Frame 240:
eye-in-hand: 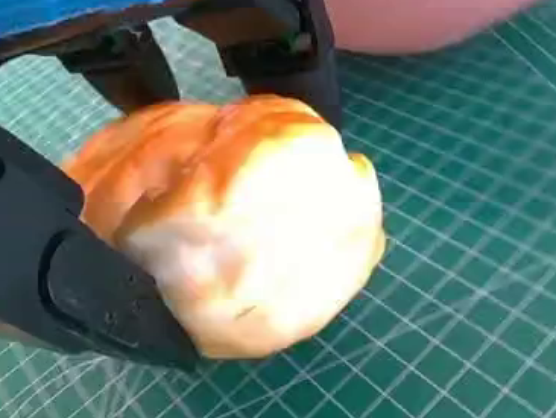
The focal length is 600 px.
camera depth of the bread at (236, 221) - 4.3 in
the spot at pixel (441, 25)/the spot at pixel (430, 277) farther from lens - the spot at pixel (441, 25)
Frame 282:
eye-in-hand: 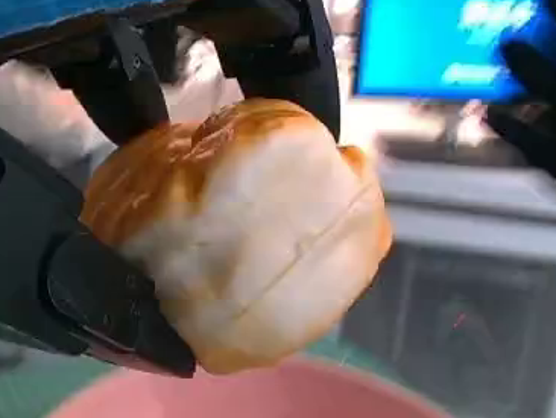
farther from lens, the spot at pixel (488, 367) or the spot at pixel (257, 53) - the spot at pixel (488, 367)
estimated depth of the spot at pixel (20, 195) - 3.4 in
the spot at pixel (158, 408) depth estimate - 11.4 in
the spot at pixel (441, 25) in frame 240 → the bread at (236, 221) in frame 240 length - 5.2 in
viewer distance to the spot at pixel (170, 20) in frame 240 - 13.0 in
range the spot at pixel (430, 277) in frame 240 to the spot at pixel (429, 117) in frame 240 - 2.8 in
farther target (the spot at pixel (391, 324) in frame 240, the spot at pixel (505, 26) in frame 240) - the spot at pixel (505, 26) in frame 240
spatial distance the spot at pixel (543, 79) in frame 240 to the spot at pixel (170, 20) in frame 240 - 7.9 in
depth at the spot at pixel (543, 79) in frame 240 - 8.8 in
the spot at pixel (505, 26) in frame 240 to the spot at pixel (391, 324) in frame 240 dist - 5.9 in
